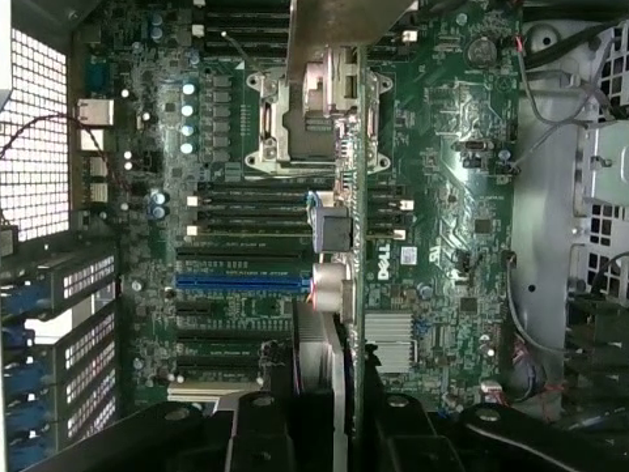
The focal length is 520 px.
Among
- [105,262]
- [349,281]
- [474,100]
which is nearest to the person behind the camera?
[349,281]

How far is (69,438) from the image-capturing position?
28.8 cm

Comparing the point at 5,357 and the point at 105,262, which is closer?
the point at 5,357

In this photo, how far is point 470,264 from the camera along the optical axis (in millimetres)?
381

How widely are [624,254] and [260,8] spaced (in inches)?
11.37

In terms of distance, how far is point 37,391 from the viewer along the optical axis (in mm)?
265

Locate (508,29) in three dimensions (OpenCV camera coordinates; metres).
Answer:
(0.137, -0.147, 0.363)

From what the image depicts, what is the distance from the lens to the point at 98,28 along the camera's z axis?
0.33 m

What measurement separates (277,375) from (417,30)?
29.6cm

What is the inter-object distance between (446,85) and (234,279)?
20.5 cm

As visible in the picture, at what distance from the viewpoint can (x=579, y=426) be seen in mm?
314

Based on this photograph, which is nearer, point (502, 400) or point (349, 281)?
point (349, 281)

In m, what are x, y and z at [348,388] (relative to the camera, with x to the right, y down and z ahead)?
(0.008, 0.036, 0.125)

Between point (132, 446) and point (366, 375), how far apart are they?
5.8 cm

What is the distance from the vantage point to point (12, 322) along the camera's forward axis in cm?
25.2

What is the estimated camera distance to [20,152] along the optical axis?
0.856 feet

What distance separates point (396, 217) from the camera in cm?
36.6

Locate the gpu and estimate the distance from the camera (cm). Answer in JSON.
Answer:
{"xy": [322, 354], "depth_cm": 13.4}
